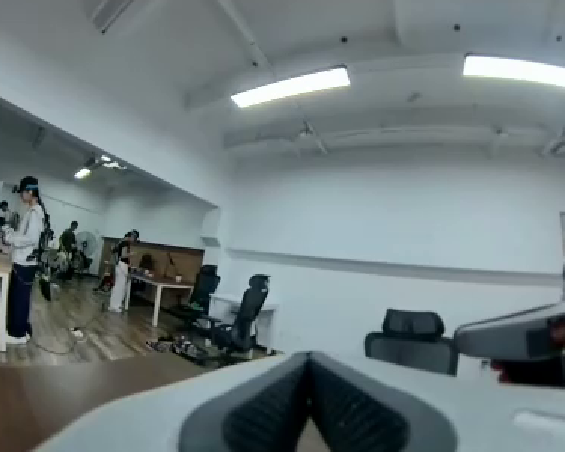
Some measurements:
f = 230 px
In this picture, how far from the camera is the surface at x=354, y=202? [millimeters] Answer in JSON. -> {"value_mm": 2904}
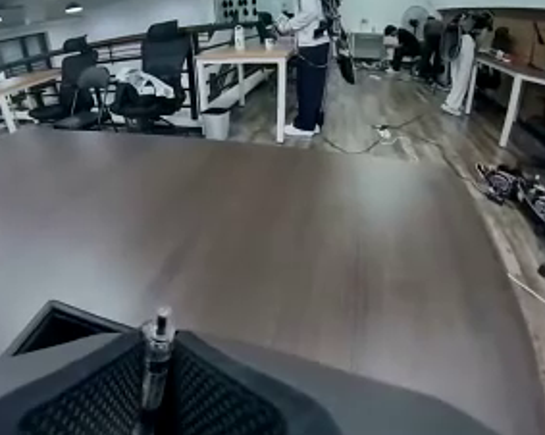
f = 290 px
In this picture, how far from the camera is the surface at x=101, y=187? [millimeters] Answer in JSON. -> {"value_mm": 436}
